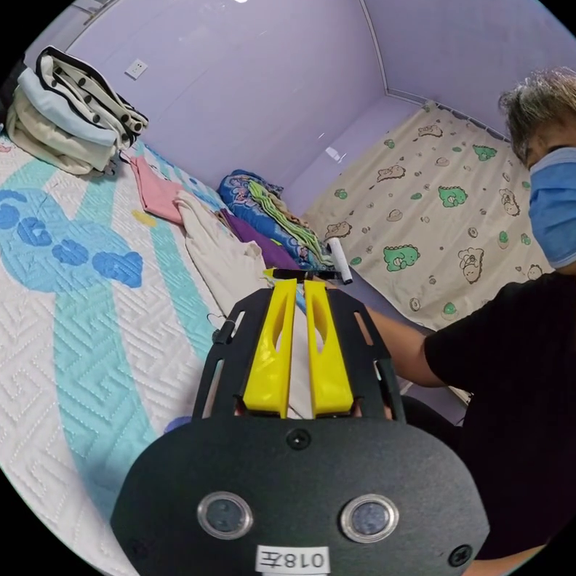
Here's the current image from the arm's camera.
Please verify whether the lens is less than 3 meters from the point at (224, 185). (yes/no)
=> yes
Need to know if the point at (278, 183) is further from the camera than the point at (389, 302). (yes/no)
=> yes
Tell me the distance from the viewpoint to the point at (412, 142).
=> 1.46 meters
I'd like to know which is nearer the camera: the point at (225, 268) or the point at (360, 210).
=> the point at (225, 268)
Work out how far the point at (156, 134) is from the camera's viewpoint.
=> 1.07 meters
